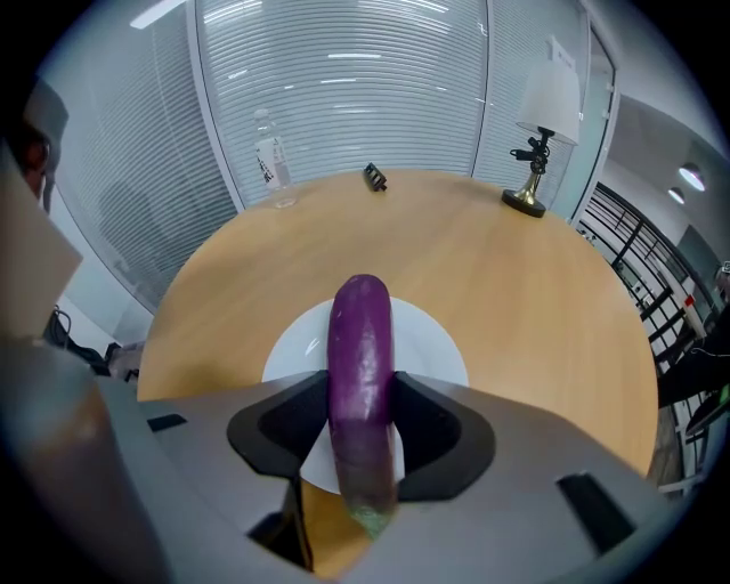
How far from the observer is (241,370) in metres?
0.133

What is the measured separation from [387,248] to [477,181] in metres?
0.543

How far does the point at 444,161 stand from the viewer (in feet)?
2.091

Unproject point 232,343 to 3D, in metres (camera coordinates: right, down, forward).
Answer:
(-0.138, 0.056, 0.150)

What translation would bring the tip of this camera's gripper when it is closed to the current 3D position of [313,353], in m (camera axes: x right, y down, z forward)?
(-0.035, -0.001, 0.027)

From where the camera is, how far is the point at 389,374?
96mm

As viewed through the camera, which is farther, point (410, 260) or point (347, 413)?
point (410, 260)

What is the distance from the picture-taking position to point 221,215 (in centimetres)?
57.9

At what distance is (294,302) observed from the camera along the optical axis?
18.1cm

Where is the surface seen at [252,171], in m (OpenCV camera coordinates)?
(-0.417, -0.443, 0.502)

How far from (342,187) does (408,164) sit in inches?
15.64

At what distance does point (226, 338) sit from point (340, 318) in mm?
147

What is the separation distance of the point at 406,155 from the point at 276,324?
30.65 inches

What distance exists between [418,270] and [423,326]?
85mm

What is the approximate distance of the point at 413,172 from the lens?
53.5 centimetres

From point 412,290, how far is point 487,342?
9.2 cm

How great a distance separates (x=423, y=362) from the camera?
0.400 ft

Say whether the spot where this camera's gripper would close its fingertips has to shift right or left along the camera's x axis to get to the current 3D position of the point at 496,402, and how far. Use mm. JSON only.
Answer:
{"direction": "right", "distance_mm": 56}

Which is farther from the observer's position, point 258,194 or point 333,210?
point 258,194

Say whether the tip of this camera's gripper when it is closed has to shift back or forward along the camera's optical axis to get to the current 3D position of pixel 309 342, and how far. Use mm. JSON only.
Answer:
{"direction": "forward", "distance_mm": 33}

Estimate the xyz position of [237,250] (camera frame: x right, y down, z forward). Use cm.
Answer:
(-23.1, -7.3, 27.0)

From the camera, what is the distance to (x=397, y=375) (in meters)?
0.091

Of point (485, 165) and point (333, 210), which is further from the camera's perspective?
point (485, 165)

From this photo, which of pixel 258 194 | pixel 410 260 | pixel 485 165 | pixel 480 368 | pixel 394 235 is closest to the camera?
pixel 480 368

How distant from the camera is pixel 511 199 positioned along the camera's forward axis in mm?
338

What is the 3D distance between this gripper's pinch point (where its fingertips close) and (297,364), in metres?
0.051

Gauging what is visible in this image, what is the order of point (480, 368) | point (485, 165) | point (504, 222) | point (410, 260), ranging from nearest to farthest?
1. point (480, 368)
2. point (410, 260)
3. point (504, 222)
4. point (485, 165)
